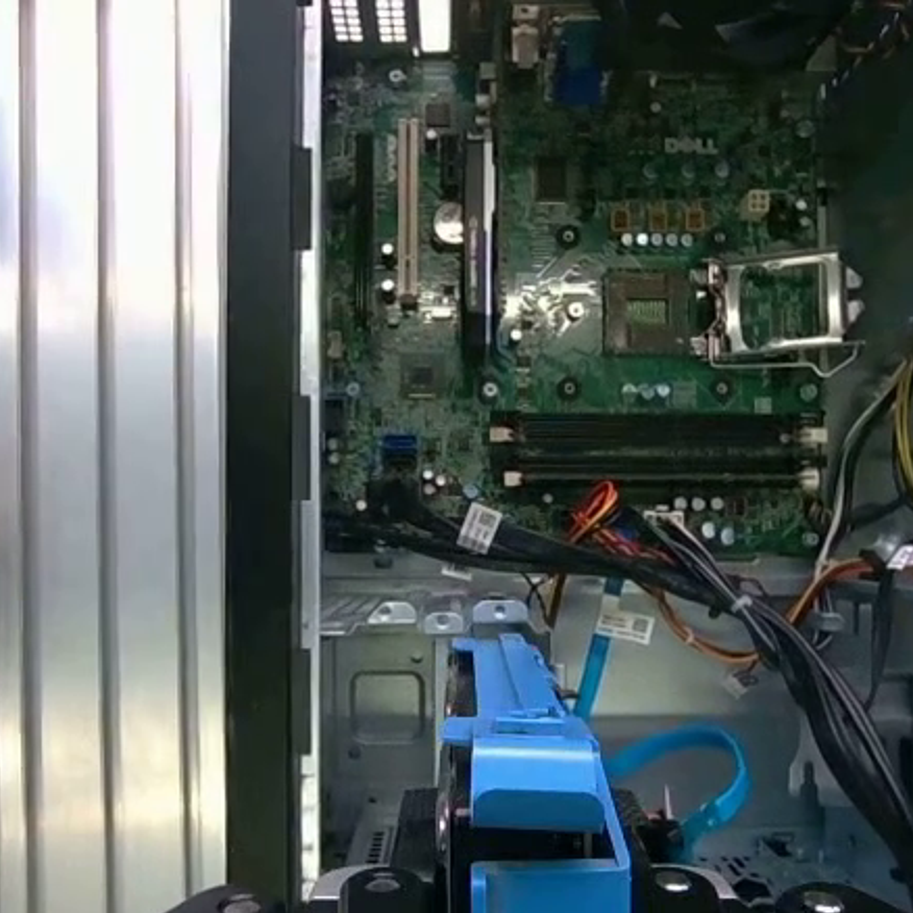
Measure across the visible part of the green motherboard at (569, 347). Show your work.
Physical size ≈ 21.1 cm
Endpoints: (563, 522), (579, 95)
Apparent size = √((579 - 563)² + (522 - 95)²) = 427 px
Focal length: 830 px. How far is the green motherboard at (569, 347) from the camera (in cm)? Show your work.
Distance from the camera = focal length · physical size / apparent size = 830 · 21.1 / 427 = 41.0 cm
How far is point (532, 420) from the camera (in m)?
0.396
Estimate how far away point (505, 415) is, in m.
0.388
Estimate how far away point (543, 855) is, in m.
0.116
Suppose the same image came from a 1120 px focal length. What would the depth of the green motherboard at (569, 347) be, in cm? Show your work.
Distance from the camera = focal length · physical size / apparent size = 1120 · 21.1 / 427 = 55.3 cm
